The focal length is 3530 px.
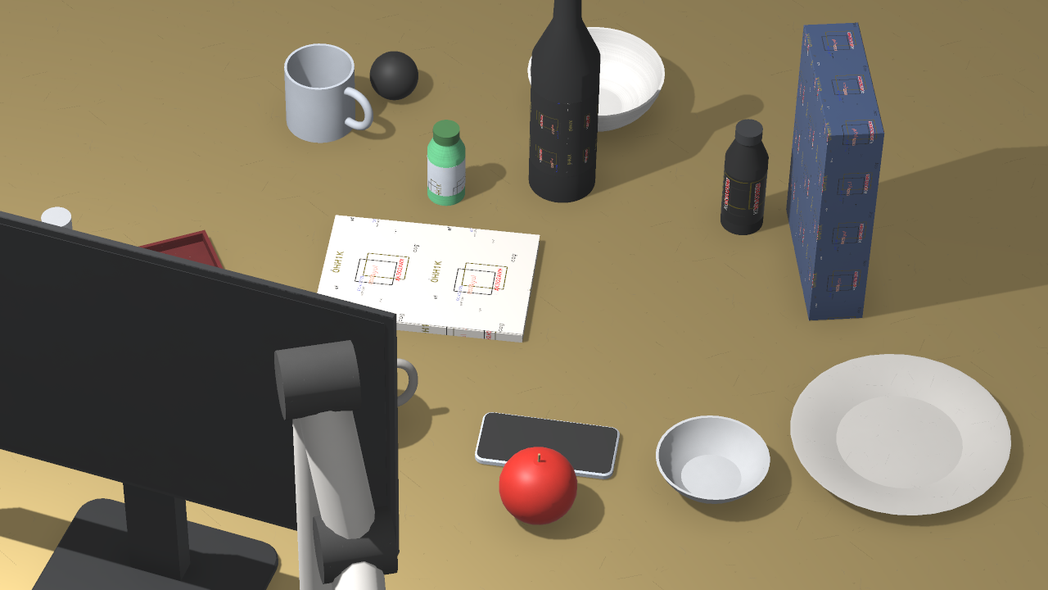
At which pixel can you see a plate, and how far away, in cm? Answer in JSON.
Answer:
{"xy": [901, 434], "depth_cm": 373.9}

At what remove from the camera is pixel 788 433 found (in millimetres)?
3743

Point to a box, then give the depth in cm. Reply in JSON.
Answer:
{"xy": [834, 170], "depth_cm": 370.8}

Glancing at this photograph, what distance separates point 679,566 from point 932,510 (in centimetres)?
27.1

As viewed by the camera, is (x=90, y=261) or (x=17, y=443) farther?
(x=17, y=443)

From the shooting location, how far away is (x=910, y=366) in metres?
3.797

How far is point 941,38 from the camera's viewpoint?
420.6 cm

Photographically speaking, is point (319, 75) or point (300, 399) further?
point (319, 75)

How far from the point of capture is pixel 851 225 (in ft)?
12.357

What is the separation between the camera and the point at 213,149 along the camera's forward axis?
4044 millimetres

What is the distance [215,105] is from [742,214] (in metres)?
0.636

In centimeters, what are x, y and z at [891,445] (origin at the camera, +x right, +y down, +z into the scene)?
(38.8, 15.9, 372.8)

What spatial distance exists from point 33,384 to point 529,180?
0.791 meters

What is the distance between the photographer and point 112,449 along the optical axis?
135.67 inches

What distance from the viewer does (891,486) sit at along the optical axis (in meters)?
3.687

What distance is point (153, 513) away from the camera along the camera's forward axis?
3509mm

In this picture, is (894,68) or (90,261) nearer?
(90,261)

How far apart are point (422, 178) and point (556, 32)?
0.275 meters

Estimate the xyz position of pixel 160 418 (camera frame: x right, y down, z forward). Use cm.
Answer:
(-34.9, 11.8, 338.9)
